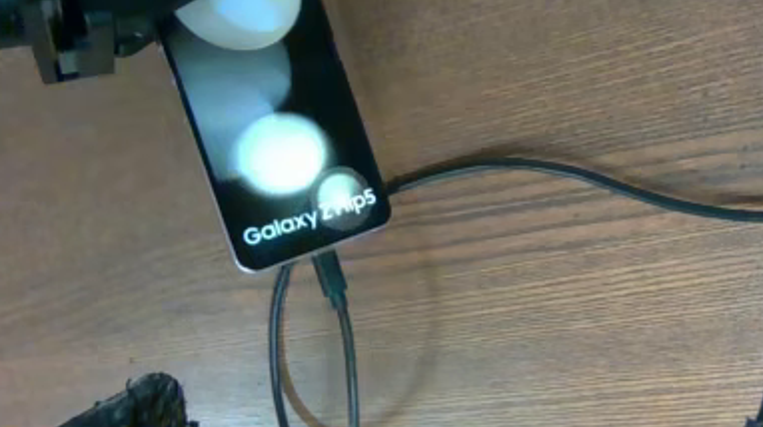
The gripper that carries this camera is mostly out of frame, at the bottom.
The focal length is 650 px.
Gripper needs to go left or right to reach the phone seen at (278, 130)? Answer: Left!
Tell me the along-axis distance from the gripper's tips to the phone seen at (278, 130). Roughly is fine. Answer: Roughly 7 in.
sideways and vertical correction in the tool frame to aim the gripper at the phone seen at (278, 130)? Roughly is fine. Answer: Left: 3 in and down: 1 in.
